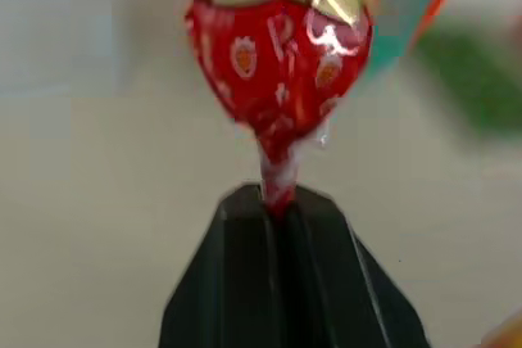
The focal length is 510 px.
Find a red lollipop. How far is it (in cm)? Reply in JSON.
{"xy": [281, 27], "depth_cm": 7.2}
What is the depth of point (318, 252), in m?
0.071
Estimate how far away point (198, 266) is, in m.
0.071
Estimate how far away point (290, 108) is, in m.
0.073
